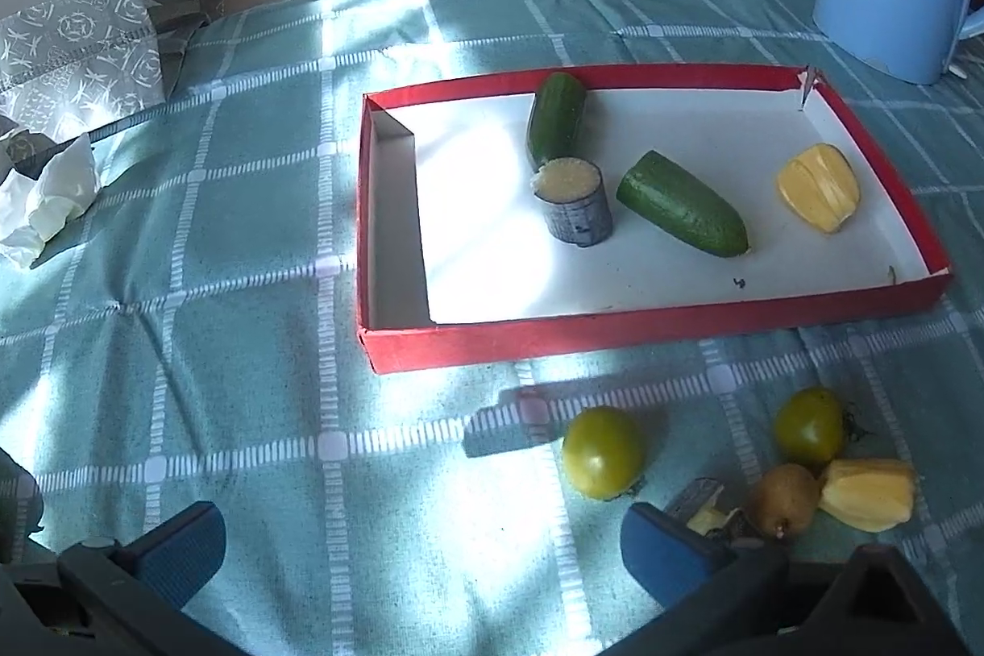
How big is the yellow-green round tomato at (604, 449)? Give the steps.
Physical size ≈ 3.6 cm
Edge pixels: (604, 406), (604, 499)
Size in pixels = 499 − 406 = 93 px
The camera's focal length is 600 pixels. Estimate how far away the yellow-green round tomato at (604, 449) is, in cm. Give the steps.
Distance from the camera = focal length × physical size ÷ size in pixels = 600 × 3.6 ÷ 93 = 23.2 cm
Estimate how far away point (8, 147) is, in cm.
40.4
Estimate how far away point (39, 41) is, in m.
0.362
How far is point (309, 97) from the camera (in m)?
0.408
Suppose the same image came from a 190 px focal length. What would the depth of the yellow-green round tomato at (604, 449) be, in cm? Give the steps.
Distance from the camera = focal length × physical size ÷ size in pixels = 190 × 3.6 ÷ 93 = 7.4 cm
